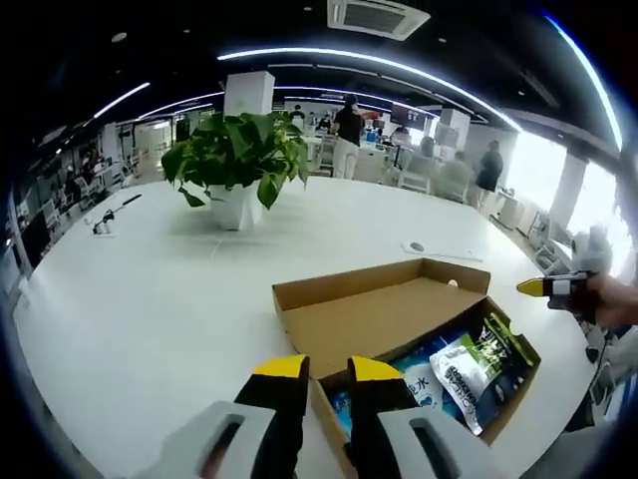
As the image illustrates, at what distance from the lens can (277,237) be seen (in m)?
0.491

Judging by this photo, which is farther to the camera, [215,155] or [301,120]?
[301,120]

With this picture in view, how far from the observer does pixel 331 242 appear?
19.56 inches

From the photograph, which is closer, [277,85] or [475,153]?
[475,153]

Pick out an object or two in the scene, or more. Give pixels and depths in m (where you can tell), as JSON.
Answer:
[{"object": "white power strip", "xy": [439, 250], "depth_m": 0.534}, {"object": "brown cardboard shoe box", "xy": [504, 399]}, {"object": "blue-and-white soft pack", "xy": [413, 386]}, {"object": "silver-and-green pouch", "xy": [479, 361], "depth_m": 0.189}, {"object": "potted green plant", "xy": [240, 165], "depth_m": 0.363}, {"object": "table", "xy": [149, 299]}]

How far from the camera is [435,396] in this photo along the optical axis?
0.178 meters

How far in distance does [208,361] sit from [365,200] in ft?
2.359

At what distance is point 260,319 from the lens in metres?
0.301

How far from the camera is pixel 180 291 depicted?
31.2 cm

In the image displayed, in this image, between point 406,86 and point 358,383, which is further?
point 406,86

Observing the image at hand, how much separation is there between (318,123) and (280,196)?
5290 millimetres

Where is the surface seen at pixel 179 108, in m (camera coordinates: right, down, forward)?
(-4.115, -4.180, 3.522)

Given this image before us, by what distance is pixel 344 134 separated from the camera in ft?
7.433

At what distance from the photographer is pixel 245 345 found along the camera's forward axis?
0.260 meters

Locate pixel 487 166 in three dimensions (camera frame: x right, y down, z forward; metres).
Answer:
(2.277, -1.336, 2.138)

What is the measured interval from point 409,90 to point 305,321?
596.6 centimetres

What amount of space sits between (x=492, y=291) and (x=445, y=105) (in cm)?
594.7

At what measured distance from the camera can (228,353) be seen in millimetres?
244
